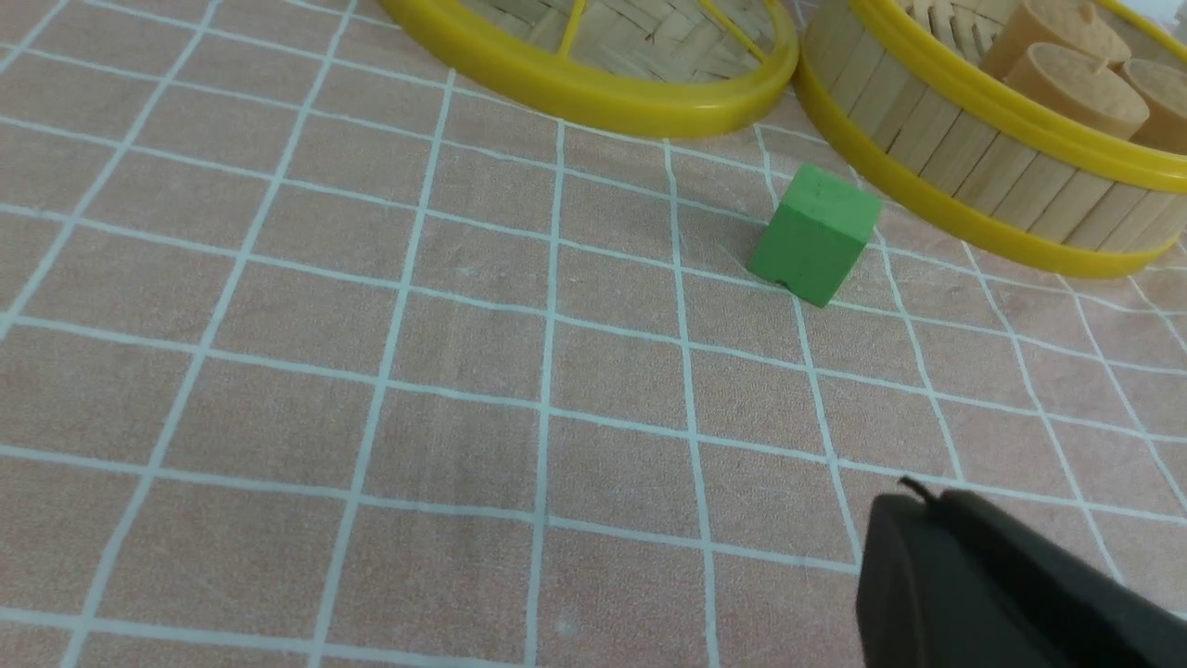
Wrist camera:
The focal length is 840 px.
Prompt: Loading items starting from the right side of the image, is the green cube at (813,239) loaded after or before the lid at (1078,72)?
Response: after

Prompt: If you widened the canvas to add room next to the green cube at (813,239) on the side away from the lid, which edge would you extend, left or right?
Response: left

